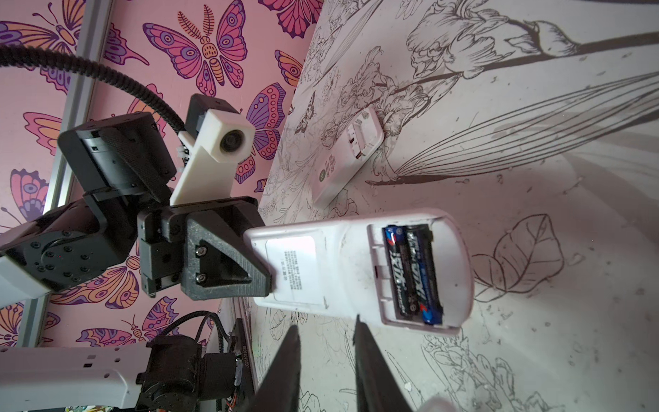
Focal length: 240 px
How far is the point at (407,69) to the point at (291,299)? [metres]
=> 0.231 m
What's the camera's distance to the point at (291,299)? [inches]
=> 6.2 in
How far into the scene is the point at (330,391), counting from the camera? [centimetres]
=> 23.2 cm
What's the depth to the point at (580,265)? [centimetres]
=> 11.1 cm
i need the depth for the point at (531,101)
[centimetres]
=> 14.2 cm
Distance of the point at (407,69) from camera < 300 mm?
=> Yes
